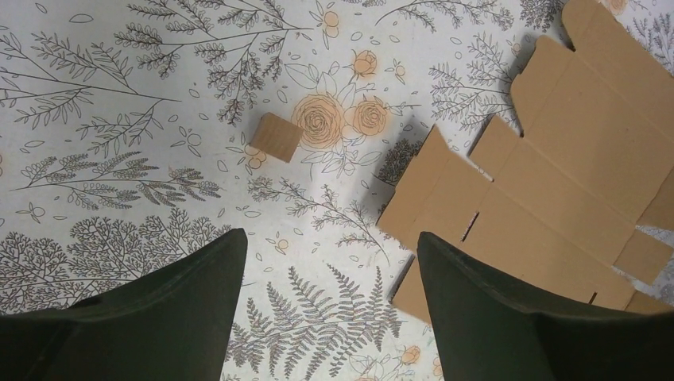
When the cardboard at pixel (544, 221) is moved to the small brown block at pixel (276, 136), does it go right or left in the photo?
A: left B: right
A

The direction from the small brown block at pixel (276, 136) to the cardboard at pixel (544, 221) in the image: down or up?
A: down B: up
A

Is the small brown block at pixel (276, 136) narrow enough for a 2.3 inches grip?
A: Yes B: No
A

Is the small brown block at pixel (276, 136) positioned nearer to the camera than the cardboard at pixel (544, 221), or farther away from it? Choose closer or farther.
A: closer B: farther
A

